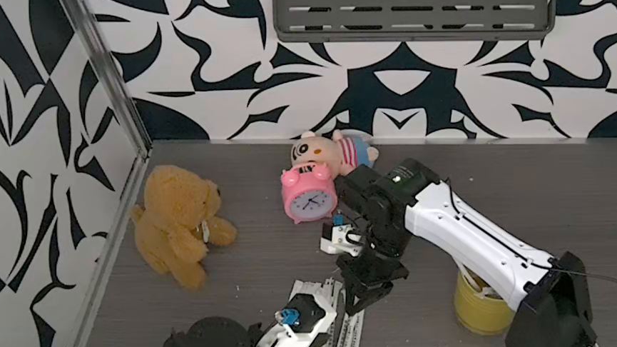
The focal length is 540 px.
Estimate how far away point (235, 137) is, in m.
1.261
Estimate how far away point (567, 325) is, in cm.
62.2
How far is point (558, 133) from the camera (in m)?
1.271
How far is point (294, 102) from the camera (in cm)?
118.5
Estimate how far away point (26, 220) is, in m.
0.881
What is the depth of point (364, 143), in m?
1.148
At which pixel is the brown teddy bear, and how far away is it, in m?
(177, 220), 0.881 m
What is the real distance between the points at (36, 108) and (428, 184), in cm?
67.6
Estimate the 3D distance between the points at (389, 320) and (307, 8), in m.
0.594
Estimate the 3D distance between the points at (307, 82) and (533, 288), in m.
0.729
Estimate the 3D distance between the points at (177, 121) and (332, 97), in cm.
35.5
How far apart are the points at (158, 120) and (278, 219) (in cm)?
40.0
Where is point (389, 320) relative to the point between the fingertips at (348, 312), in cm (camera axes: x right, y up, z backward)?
6.7, -3.8, -11.2
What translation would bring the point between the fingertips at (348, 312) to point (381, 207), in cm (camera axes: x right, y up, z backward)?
5.2, 16.7, 17.0
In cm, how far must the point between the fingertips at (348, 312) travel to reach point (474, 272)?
27.6
